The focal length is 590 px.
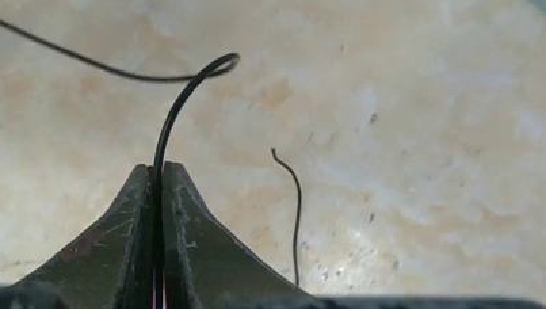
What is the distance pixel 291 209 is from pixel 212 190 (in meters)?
0.05

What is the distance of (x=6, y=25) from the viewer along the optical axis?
1.125 ft

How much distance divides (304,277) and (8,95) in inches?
8.26

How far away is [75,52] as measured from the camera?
345 mm

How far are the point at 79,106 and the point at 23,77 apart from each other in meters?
0.04

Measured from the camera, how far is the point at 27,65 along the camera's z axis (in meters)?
0.34

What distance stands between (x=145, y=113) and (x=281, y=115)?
81 millimetres

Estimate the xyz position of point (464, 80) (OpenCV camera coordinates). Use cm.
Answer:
(10.7, -4.3, 35.2)

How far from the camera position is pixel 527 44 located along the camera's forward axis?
0.35 m

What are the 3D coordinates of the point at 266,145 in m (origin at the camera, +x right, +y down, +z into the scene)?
(-0.005, -0.006, 0.350)

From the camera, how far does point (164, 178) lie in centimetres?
12.9

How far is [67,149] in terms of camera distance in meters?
0.35

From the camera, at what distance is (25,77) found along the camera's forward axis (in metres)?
0.34

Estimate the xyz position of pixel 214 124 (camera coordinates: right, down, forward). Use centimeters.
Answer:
(-3.5, -1.8, 34.9)

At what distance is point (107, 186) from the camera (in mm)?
348

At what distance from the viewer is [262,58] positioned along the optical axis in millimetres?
349

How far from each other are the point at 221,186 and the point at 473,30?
0.559 feet

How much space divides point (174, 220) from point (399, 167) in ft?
0.87
